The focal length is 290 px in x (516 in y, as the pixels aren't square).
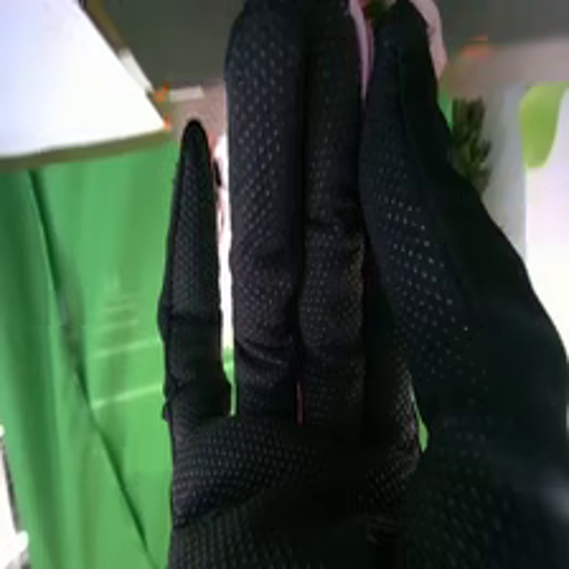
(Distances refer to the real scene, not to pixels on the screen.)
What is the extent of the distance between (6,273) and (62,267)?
6.08 inches

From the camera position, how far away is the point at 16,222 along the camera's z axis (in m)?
0.971

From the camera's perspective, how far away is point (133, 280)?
106.0cm

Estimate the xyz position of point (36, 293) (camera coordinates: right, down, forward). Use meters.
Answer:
(-0.892, 0.022, 1.012)

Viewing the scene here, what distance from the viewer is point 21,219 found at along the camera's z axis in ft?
3.208

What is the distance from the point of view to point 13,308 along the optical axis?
0.985 metres

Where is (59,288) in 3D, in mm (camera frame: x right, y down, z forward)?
(-819, 11, 1023)

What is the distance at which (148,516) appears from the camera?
1.135 meters

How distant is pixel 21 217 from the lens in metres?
0.977

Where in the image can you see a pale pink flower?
(367, 39)

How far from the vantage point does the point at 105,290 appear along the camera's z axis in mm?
1050

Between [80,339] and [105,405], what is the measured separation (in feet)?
0.551

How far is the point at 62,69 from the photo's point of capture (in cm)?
15.6

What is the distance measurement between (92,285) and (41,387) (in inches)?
10.80

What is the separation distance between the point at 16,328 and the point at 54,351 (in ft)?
0.382
